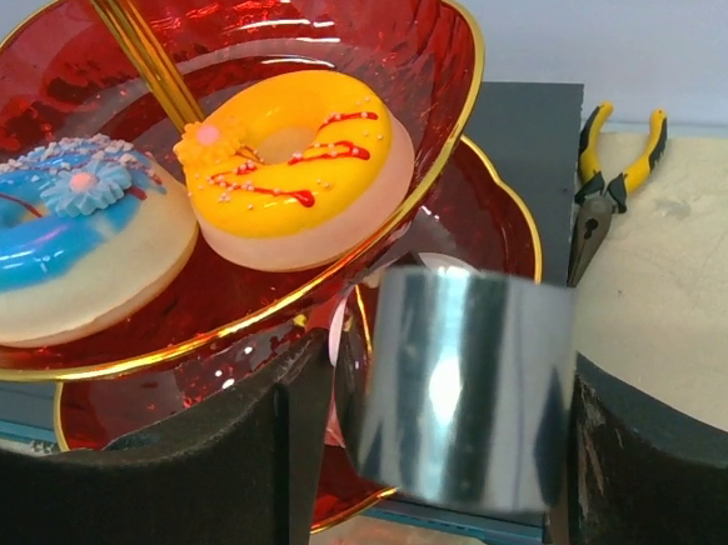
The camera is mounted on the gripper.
- In a left-right mirrored copy of the photo, which side of the orange donut at (299, 155) is the blue donut at (53, 203) on, left or right?
(1) right
(2) left
- (1) right
- From the camera's perspective, if the gripper moves sideways to knock the blue donut at (53, 203) aside, is the gripper side closest to the blue donut at (53, 203) its left or right?
(1) left
(2) right
- (1) left
